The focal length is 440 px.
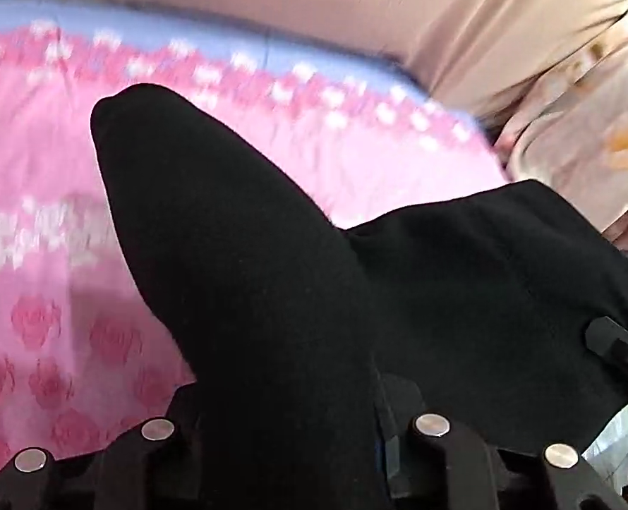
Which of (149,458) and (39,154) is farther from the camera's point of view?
(39,154)

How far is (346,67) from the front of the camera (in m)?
0.705

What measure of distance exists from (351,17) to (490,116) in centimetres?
42.3

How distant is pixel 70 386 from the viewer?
231mm

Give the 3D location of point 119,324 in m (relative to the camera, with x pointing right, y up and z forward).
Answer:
(-0.132, -0.049, 0.273)

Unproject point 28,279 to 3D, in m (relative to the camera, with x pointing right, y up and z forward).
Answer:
(-0.195, -0.019, 0.252)

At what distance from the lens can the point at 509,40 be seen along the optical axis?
667 millimetres

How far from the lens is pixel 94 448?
8.52 inches

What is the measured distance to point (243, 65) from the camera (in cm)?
57.1

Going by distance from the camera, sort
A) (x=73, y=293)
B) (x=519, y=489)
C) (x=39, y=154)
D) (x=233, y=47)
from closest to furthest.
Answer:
(x=519, y=489) < (x=73, y=293) < (x=39, y=154) < (x=233, y=47)

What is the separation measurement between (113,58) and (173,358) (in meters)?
0.379

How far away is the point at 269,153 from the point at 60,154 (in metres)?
0.229

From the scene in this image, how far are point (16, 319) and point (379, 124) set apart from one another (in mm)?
563

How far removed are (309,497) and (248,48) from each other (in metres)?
0.645

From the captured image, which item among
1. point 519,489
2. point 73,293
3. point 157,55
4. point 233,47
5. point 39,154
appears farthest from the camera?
point 233,47

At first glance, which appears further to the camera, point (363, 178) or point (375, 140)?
point (375, 140)

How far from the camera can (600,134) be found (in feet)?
2.251

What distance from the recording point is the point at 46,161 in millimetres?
316

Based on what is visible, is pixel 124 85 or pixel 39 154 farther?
pixel 124 85

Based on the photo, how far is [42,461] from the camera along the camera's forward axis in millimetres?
66

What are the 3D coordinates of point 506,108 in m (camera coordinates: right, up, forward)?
(0.415, 0.309, 0.832)

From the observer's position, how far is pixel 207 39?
0.564 metres

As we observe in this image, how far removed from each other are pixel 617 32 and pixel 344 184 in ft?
2.202
